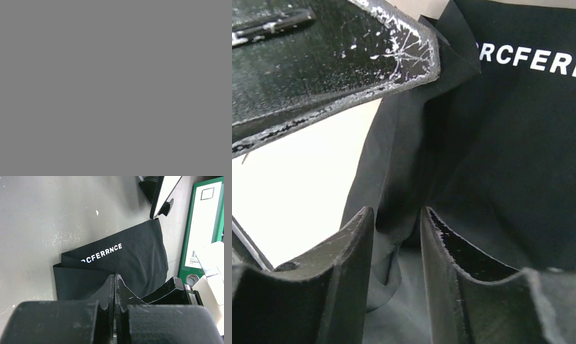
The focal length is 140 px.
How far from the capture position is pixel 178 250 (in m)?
0.334

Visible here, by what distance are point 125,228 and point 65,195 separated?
103mm

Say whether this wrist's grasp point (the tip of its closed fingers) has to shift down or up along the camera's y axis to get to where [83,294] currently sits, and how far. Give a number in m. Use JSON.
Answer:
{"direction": "down", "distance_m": 0.028}

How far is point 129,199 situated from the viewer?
218 mm

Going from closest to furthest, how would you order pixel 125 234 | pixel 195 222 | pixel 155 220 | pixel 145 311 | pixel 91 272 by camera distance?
pixel 145 311
pixel 91 272
pixel 125 234
pixel 155 220
pixel 195 222

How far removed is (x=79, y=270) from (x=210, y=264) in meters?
0.142

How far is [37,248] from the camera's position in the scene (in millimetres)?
151

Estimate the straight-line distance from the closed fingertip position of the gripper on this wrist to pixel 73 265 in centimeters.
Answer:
6.0

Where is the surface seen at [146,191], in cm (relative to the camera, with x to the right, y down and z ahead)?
(5.5, -11.4, 22.6)

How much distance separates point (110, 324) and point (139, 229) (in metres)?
0.204

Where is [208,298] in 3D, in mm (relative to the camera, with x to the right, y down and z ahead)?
(95, 39, 136)

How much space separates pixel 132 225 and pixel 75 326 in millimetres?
217

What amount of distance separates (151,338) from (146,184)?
236 millimetres

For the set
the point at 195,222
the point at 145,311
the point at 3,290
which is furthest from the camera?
the point at 195,222

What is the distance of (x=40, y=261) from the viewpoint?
0.507 ft

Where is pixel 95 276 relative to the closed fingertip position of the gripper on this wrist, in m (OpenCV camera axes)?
(-0.027, 0.004, 0.047)

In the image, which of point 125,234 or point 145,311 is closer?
point 145,311

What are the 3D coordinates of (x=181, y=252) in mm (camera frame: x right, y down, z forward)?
(173, -20, 345)

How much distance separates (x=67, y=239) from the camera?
6.66 inches

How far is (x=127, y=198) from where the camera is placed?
21.7 centimetres

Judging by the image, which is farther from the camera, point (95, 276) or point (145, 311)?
point (95, 276)

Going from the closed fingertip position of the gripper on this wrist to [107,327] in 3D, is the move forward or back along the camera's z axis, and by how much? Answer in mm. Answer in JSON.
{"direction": "back", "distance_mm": 91}

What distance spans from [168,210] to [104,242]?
0.409ft

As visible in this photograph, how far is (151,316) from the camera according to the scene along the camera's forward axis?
3.2 cm

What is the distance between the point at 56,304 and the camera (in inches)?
1.34

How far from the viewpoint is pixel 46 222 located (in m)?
0.152
